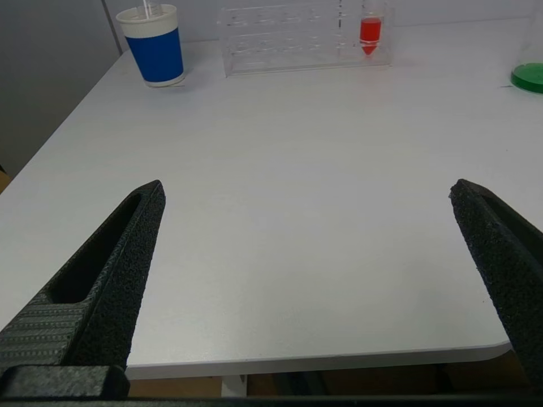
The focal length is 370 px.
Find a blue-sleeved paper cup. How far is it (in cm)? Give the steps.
Position in the image: (150, 26)
Opposite edges: (130, 48), (179, 42)
Size in the image = √((179 - 130)² + (48 - 42)²) = 49 px
Physical size ≈ 6.6 cm
Distance = focal length × physical size / size in the image = 370 × 6.6 / 49 = 49.8 cm
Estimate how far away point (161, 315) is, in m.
0.242
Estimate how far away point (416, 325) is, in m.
0.224
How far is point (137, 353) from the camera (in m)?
0.223
